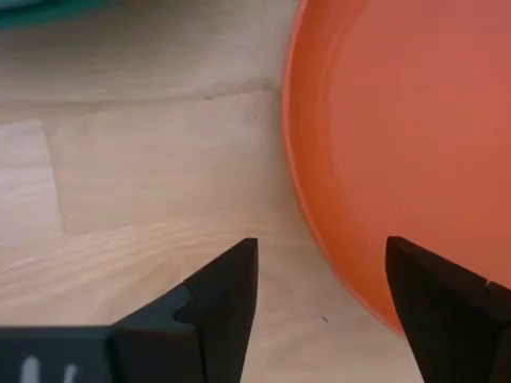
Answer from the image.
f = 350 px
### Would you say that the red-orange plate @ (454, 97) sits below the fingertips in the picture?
nope

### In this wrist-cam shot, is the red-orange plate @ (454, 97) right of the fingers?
yep

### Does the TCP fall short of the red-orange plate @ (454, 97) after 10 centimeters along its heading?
nope

